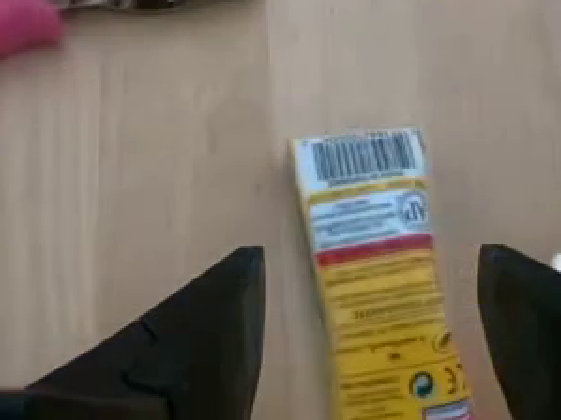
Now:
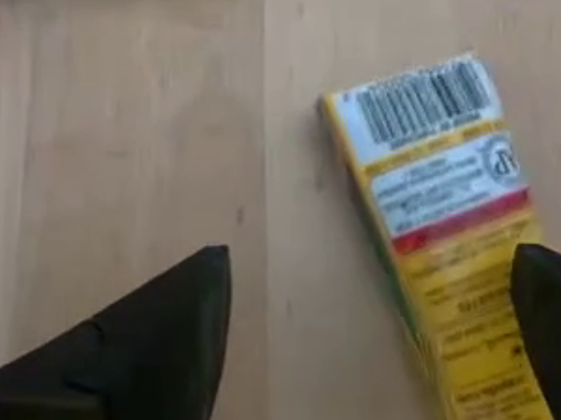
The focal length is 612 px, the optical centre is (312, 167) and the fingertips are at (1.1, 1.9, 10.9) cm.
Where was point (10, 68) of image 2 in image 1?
[86, 89]
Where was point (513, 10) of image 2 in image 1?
[459, 32]
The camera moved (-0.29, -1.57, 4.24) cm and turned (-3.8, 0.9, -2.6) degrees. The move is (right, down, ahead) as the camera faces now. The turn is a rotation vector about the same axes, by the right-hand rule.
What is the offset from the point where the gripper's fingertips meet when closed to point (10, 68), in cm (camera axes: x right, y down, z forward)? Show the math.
Same point in image 1: (86, 89)
Lens distortion: small
Without the rotation = (86, 89) rotated by (3.8, -0.9, 2.6) degrees = (77, 36)
Parallax in x = 77 - 10 = 67 px
Pixels from centre = 77 - 312 = -235 px
Depth = (focal length × move right - pixels from centre × move ahead) / parallax = (612 × (-0.29) - (-235) × 4.24) / 67 = (-177.48 - (-996.4)) / 67 = 818.92 / 67 = 12.2 cm
Right of the camera = (x - centre x) × depth / focal length = (10 - 312) × 12.2 / 612 = -6.0 cm
Down from the camera = (y - centre y) × depth / focal length = (68 - 167) × 12.2 / 612 = -2.0 cm
From the fingertips = (right, down, depth) - fingertips = (-6.0, -2.0, 12.2) - (1.1, 1.9, 10.9) = (-7.1, -3.9, 1.3) cm
Is that point where the fingertips would close? no
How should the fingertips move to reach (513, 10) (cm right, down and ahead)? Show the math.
Same point in image 1: (459, 32)
Lens distortion: small
Without the rotation = (459, 32) rotated by (3.8, -0.9, 2.6) degrees = (458, -4)
Parallax in x = 458 - 513 = -55 px
Pixels from centre = 458 - 312 = 146 px
Depth = (focal length × move right - pixels from centre × move ahead) / parallax = (612 × (-0.29) - 146 × 4.24) / (-55) = (-177.48 - 619.04) / (-55) = -796.52 / (-55) = 14.5 cm
Right of the camera = (x - centre x) × depth / focal length = (513 - 312) × 14.5 / 612 = 4.8 cm
Down from the camera = (y - centre y) × depth / focal length = (10 - 167) × 14.5 / 612 = -3.7 cm
From the fingertips = (right, down, depth) - fingertips = (4.8, -3.7, 14.5) - (1.1, 1.9, 10.9) = (3.7, -5.6, 3.6) cm
Is that point where the fingertips would close? no
